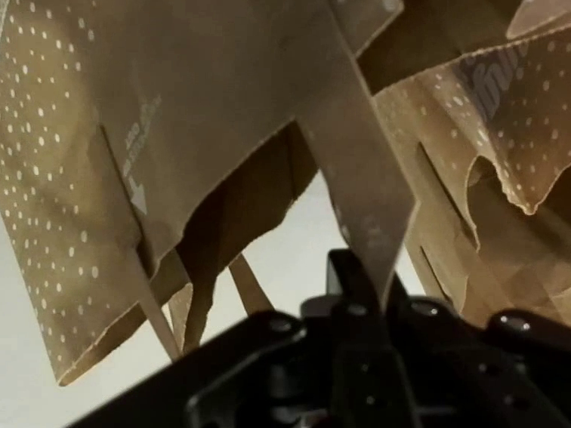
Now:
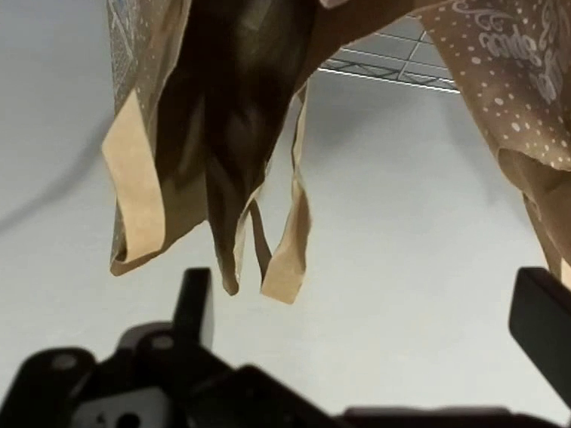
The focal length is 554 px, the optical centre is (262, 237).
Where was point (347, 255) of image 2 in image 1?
hidden
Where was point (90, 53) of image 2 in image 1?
out of view
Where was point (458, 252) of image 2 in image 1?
hidden
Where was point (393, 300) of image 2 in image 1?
hidden
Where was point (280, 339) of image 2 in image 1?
out of view
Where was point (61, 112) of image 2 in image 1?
out of view
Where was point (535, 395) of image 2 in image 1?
out of view
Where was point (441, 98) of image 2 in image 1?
hidden
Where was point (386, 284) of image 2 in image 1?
hidden
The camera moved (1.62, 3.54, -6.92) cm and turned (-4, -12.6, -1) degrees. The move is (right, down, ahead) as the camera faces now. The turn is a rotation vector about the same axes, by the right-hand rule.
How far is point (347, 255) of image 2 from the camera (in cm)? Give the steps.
In image 1: hidden, so can't triangulate
Depth ≈ 71.2 cm
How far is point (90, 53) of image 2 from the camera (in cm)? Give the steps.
In image 1: out of view, so can't triangulate
Depth ≈ 80.5 cm
